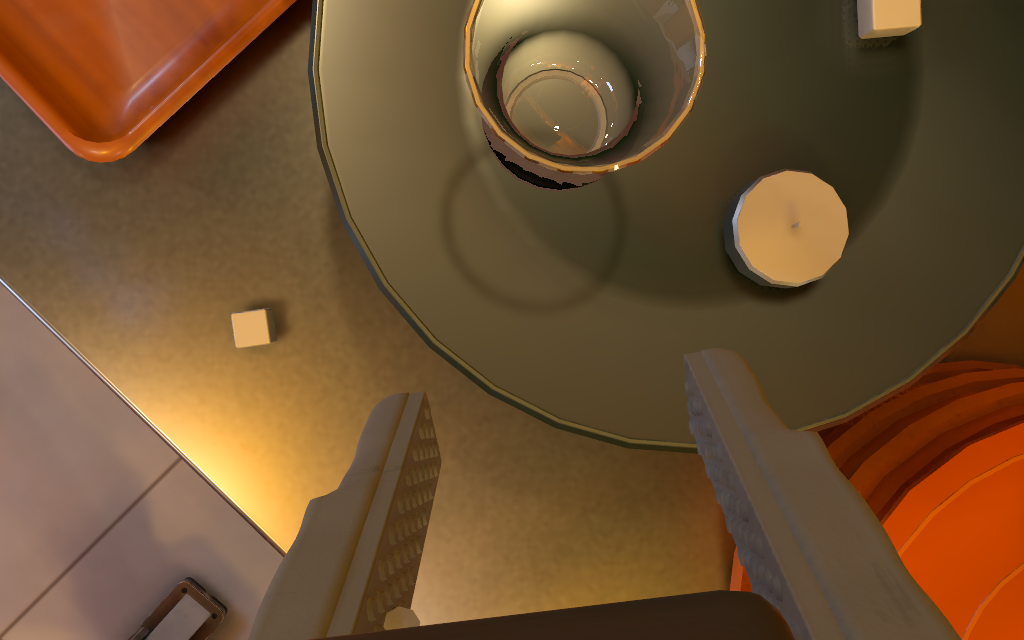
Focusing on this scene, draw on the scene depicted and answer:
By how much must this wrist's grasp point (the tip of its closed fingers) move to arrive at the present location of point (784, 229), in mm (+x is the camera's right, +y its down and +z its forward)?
(77, -47, 96)

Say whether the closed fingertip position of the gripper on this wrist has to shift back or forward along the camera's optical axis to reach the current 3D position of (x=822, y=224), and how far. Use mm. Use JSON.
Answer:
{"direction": "forward", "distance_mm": 96}

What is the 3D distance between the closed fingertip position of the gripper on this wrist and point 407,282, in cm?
11.1

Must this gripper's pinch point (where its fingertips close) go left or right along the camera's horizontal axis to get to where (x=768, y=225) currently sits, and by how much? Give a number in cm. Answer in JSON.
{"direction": "right", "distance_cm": 7.2}

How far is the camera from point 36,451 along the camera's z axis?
123.1 cm

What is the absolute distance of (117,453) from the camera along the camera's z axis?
123.5 cm

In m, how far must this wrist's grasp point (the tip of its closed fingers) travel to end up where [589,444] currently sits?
0.227

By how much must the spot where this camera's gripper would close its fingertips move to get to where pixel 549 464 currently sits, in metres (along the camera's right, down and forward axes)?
(0.008, 0.050, 0.221)

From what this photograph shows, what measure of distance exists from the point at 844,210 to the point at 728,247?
37 millimetres

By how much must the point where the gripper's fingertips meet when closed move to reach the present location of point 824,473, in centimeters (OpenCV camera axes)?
(3.4, 0.3, -5.3)

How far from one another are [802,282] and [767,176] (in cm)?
3.6

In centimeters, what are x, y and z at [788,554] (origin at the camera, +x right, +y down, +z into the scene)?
(3.3, 2.8, 10.0)

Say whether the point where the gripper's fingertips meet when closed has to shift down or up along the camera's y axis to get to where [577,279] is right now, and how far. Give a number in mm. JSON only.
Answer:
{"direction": "up", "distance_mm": 32}

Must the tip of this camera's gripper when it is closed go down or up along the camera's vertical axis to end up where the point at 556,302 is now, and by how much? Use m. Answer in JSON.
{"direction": "up", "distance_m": 0.024}

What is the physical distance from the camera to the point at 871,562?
0.096 meters

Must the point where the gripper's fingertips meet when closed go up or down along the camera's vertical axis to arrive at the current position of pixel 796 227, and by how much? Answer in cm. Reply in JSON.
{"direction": "up", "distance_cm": 4.7}

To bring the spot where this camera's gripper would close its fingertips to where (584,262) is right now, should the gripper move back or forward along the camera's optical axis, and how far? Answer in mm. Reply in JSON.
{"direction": "forward", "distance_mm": 110}

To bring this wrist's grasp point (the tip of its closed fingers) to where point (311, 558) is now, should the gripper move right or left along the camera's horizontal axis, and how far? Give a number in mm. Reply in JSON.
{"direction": "left", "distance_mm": 37}

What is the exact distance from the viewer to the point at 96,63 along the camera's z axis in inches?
14.27

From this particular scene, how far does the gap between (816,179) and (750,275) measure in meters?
0.036
